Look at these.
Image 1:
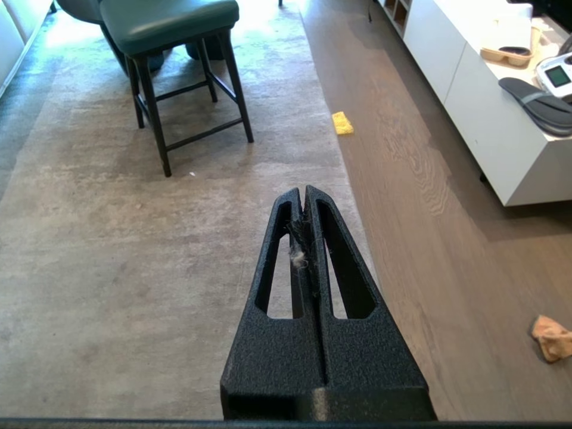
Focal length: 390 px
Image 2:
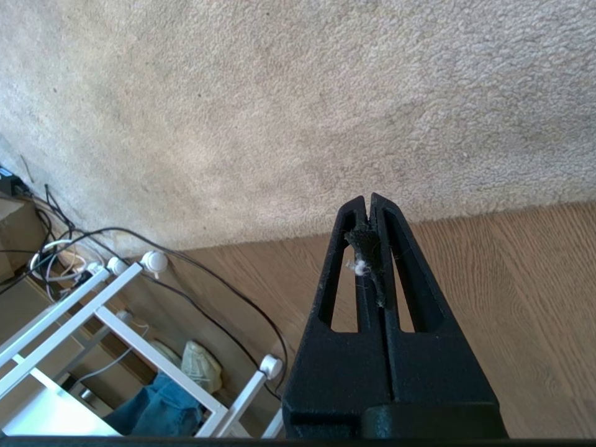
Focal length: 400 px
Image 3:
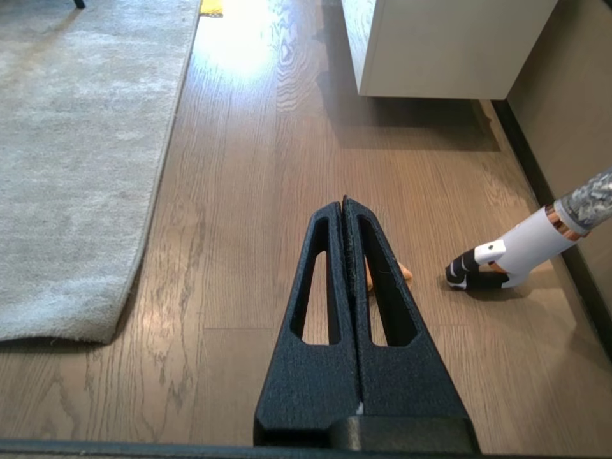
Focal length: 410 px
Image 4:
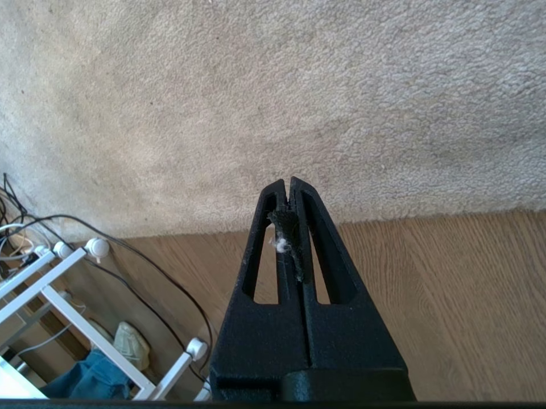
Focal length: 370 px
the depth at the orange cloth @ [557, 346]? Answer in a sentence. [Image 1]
The camera is 1.1 m from the orange cloth @ [557, 346].
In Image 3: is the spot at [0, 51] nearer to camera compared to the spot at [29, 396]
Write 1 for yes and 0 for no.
0
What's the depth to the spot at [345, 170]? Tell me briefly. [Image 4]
Maybe 0.4 m.
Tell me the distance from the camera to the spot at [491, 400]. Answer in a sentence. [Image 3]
Its depth is about 0.7 m.
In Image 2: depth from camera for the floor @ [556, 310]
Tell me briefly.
About 0.4 m from the camera.
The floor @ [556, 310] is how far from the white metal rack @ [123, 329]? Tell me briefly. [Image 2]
Around 0.7 m.
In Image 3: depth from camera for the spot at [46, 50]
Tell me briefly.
About 1.2 m from the camera.
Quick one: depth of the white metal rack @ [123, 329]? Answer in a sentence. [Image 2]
I'd estimate 0.8 m.
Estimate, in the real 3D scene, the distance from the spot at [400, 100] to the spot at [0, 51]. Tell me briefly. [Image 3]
Straight line: 1.2 m.
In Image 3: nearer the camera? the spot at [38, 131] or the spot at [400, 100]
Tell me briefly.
The spot at [38, 131], it seems.
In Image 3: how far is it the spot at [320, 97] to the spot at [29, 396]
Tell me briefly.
approx 1.0 m
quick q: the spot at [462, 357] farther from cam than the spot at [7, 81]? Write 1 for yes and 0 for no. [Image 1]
0
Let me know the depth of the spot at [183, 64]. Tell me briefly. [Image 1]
2.1 m.
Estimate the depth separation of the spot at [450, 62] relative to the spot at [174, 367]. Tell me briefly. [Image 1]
Just about 0.5 m.
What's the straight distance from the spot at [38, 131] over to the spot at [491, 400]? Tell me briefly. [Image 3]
roughly 1.2 m
